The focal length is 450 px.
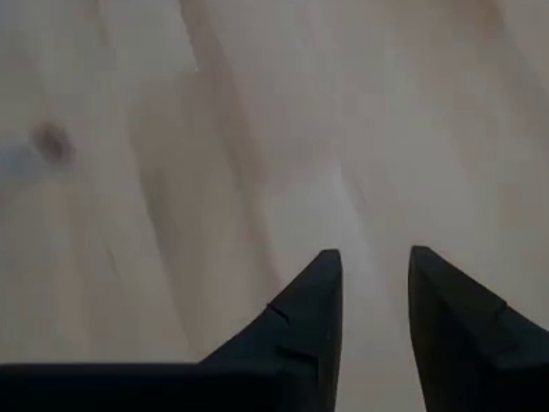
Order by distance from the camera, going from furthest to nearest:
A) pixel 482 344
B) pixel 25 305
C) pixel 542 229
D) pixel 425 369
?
pixel 25 305 → pixel 542 229 → pixel 425 369 → pixel 482 344

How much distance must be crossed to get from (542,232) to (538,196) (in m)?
0.01

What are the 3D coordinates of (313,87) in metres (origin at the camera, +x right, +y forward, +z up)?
(0.019, 0.211, 0.056)

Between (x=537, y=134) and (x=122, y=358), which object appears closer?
(x=537, y=134)

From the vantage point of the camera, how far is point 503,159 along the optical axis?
175mm

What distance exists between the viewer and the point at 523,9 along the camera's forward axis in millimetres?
185

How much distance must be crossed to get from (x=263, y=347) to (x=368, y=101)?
15.8cm

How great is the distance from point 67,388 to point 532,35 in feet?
0.69

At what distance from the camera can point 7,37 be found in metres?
0.29

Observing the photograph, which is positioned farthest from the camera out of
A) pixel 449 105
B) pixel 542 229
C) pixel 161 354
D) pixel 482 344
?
pixel 161 354

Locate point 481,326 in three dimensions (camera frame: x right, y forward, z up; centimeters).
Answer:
(3.1, 6.6, -1.8)

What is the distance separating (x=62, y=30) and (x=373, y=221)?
0.21m

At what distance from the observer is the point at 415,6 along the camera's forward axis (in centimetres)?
20.2

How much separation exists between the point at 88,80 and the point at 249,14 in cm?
9.7

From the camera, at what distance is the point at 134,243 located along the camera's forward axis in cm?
22.6

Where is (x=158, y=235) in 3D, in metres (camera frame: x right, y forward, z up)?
(-0.054, 0.222, -0.014)

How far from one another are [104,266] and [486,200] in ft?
0.58

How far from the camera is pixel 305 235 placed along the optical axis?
7.75 inches

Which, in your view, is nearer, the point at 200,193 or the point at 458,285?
the point at 458,285

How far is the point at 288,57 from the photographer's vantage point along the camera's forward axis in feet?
0.72

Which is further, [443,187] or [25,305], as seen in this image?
[25,305]

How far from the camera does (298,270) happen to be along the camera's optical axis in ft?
0.64

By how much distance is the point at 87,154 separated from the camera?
24.7 cm
